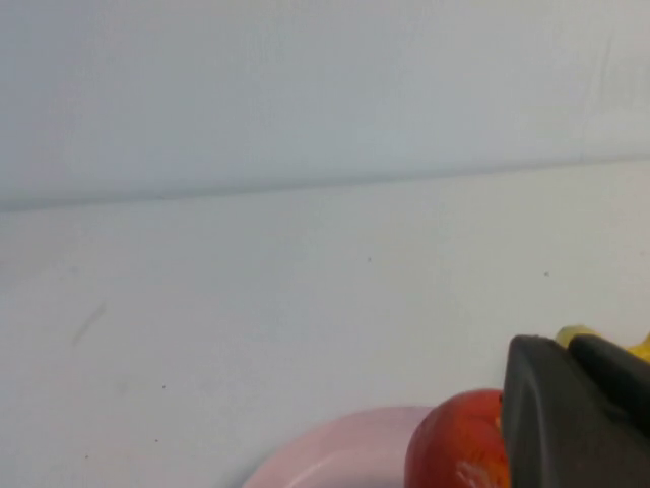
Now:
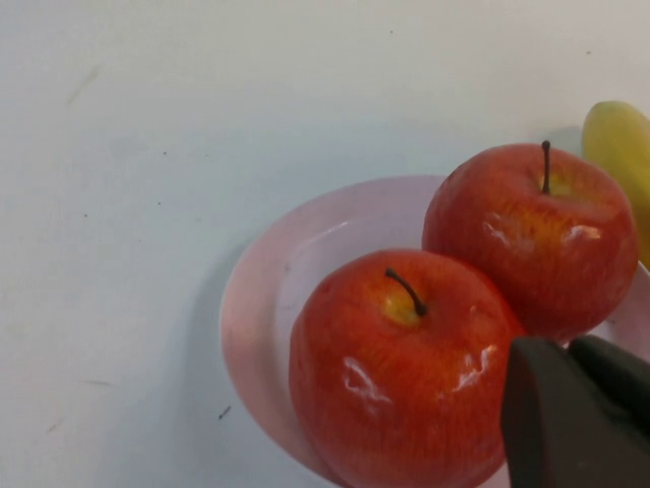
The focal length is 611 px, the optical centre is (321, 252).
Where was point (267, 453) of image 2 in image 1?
out of view
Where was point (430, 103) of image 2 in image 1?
[404, 330]
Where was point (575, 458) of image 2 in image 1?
on the gripper
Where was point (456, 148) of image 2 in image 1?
[432, 375]
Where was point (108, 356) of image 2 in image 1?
out of view
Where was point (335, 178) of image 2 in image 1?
[322, 410]
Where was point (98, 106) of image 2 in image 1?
[100, 347]
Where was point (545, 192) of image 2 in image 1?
hidden
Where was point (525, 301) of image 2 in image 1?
out of view
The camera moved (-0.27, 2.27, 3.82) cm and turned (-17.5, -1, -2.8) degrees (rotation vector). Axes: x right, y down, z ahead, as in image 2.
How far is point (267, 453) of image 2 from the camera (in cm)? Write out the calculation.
Same point in image 1: out of view, so can't triangulate
Depth ≈ 23.3 cm
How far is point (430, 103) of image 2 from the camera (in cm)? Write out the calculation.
Same point in image 1: (404, 330)
Lens distortion: small
Without the rotation = (404, 330) rotated by (17.5, 1, 2.8) degrees = (416, 146)
Disparity in y = 146 - 103 = 43 px
Pixels from centre = 146 - 252 = -106 px
Depth = (focal length * move down - pixels from centre * move ahead) / disparity = (611 * 2.27 - (-106) * 3.82) / 43 = (1386.97 - (-404.92)) / 43 = 1791.89 / 43 = 41.7 cm
